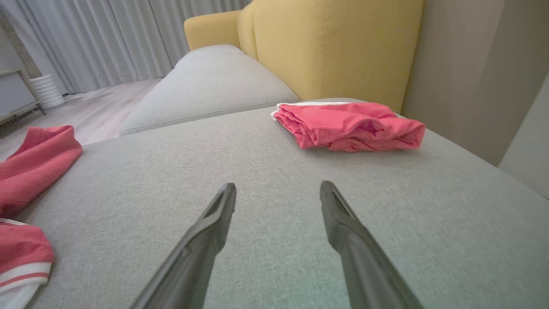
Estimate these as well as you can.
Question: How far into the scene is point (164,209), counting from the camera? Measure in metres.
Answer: ~0.217 m

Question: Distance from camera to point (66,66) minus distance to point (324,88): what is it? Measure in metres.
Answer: ~2.365 m

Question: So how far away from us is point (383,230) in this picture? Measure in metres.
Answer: ~0.183 m

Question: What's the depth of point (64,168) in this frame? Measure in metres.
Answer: ~0.290 m

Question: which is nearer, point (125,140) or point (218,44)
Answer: point (125,140)

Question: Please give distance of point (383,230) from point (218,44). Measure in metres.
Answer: ~2.882 m

